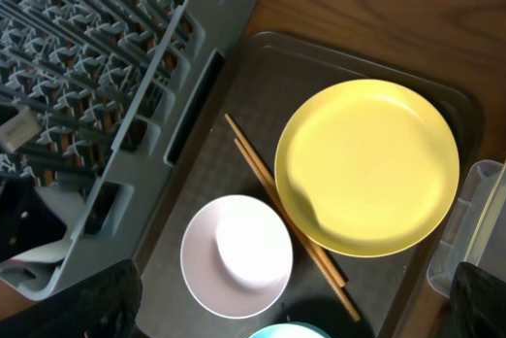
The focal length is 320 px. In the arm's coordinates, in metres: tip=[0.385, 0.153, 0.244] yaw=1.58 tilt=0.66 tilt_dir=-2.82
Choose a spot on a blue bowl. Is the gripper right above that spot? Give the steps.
Blue bowl: at (296, 335)
Going straight down, the gripper lands at: (345, 251)
Error right in the picture ≈ -0.052 m
Error up in the picture ≈ -0.084 m
Picture right, in the arm's axes = (cos(yaw), sin(yaw)) = (cos(1.58), sin(1.58)) = (-0.009, 1.000)
Picture up, in the arm's axes = (-sin(yaw), cos(yaw)) = (-1.000, -0.009)
Move = error right × picture right + error up × picture up = -0.052 × (-0.009, 1.000) + (-0.084) × (-1.000, -0.009) = (0.084, -0.051) m
New position = tip + move = (0.385, 0.153) + (0.084, -0.051) = (0.469, 0.102) m
Length of the move = √(0.084² + (-0.051)²) = 0.098 m
Lined up (within 0.02 m)? 0.098 ≥ 0.02, so no
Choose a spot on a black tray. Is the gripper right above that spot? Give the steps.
Black tray: at (280, 68)
Going straight down, the gripper lands at: (345, 251)
Error right in the picture ≈ -0.074 m
Error up in the picture ≈ 0.217 m
Picture right, in the arm's axes = (cos(yaw), sin(yaw)) = (cos(1.58), sin(1.58)) = (-0.009, 1.000)
Picture up, in the arm's axes = (-sin(yaw), cos(yaw)) = (-1.000, -0.009)
Move = error right × picture right + error up × picture up = -0.074 × (-0.009, 1.000) + 0.217 × (-1.000, -0.009) = (-0.216, -0.076) m
New position = tip + move = (0.385, 0.153) + (-0.216, -0.076) = (0.169, 0.077) m
Length of the move = √((-0.216)² + (-0.076)²) = 0.229 m
Lined up (within 0.02 m)? 0.229 ≥ 0.02, so no
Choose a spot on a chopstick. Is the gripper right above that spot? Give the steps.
Chopstick: at (271, 188)
Going straight down, the gripper lands at: (345, 251)
Error right in the picture ≈ -0.083 m
Error up in the picture ≈ 0.068 m
Picture right, in the arm's axes = (cos(yaw), sin(yaw)) = (cos(1.58), sin(1.58)) = (-0.009, 1.000)
Picture up, in the arm's axes = (-sin(yaw), cos(yaw)) = (-1.000, -0.009)
Move = error right × picture right + error up × picture up = -0.083 × (-0.009, 1.000) + 0.068 × (-1.000, -0.009) = (-0.067, -0.084) m
New position = tip + move = (0.385, 0.153) + (-0.067, -0.084) = (0.318, 0.069) m
Length of the move = √((-0.067)² + (-0.084)²) = 0.107 m
Lined up (within 0.02 m)? 0.107 ≥ 0.02, so no
